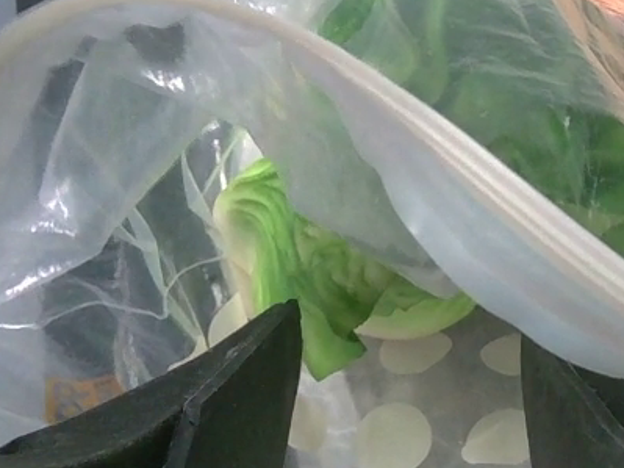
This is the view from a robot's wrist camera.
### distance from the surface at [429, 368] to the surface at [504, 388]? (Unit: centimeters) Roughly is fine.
3 cm.

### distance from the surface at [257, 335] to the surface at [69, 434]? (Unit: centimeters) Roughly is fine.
4 cm.

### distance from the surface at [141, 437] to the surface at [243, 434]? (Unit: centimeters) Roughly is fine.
3 cm.

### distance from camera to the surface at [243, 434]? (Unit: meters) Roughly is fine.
0.11 m.

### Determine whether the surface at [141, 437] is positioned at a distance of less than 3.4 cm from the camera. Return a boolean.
False

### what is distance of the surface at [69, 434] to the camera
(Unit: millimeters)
86 mm.

